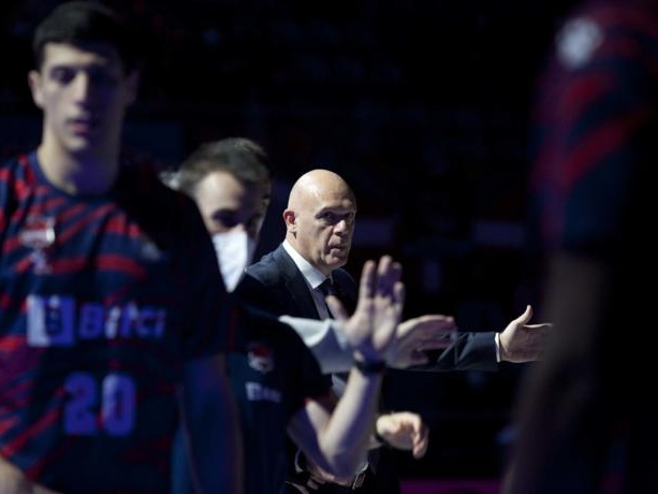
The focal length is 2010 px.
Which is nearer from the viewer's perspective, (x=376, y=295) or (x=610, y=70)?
(x=610, y=70)

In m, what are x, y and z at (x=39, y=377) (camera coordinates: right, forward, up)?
(-0.62, 4.30, -0.28)

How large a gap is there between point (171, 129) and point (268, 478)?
11.7 m

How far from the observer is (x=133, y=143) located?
17.7 meters

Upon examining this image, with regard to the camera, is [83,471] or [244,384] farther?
[244,384]

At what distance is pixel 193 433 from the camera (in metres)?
4.59

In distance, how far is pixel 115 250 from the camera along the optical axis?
4414 mm

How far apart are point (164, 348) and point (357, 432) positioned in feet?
1.91

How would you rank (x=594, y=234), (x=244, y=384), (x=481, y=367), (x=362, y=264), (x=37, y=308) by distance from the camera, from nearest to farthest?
1. (x=594, y=234)
2. (x=37, y=308)
3. (x=244, y=384)
4. (x=481, y=367)
5. (x=362, y=264)

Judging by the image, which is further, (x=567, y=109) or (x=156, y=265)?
(x=156, y=265)

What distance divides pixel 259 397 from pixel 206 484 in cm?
123

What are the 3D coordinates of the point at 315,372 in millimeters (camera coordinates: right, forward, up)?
(-36, 5237, -326)

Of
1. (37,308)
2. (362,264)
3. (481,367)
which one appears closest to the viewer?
(37,308)

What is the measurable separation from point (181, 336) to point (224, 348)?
15 cm

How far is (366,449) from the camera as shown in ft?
16.4

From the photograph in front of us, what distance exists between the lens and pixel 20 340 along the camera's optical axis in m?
4.30

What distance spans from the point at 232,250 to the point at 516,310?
14025 millimetres

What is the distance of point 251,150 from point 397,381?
10678 mm

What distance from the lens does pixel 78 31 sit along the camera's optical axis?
433 cm

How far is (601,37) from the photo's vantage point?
3170 mm

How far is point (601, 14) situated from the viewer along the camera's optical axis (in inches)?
126

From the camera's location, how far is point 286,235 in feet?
28.4

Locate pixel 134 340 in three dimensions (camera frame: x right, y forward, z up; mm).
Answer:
(-425, 4392, -205)
